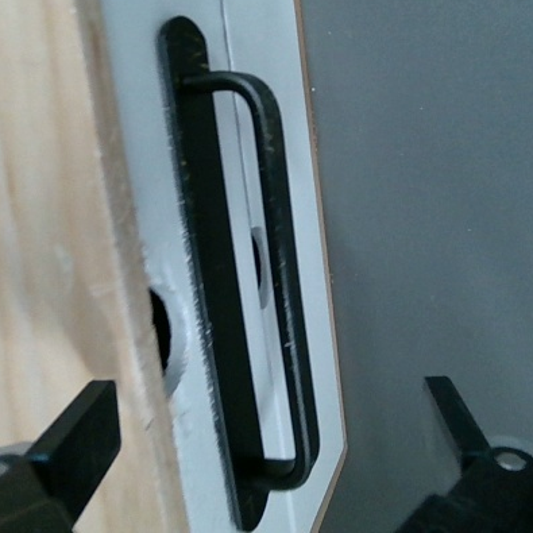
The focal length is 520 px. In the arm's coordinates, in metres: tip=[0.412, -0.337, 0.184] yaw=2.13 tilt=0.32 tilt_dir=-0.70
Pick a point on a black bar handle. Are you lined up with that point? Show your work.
Black bar handle: at (274, 236)
Going straight down, the gripper lands at: (307, 360)
Offset right in the picture ≈ -0.010 m
Offset up in the picture ≈ 0.049 m
Picture right, in the arm's axes = (cos(yaw), sin(yaw)) = (cos(2.13), sin(2.13)) = (-0.531, 0.848)
Picture up, in the arm's axes = (-sin(yaw), cos(yaw)) = (-0.848, -0.531)
Move = offset right × picture right + offset up × picture up = -0.010 × (-0.531, 0.848) + 0.049 × (-0.848, -0.531) = (-0.036, -0.034) m
Goal = tip + move = (0.412, -0.337) + (-0.036, -0.034) = (0.376, -0.371) m
Distance to move = √((-0.036)² + (-0.034)²) = 0.050 m
Lined up (within 0.02 m)? 0.050 ≥ 0.02, so no
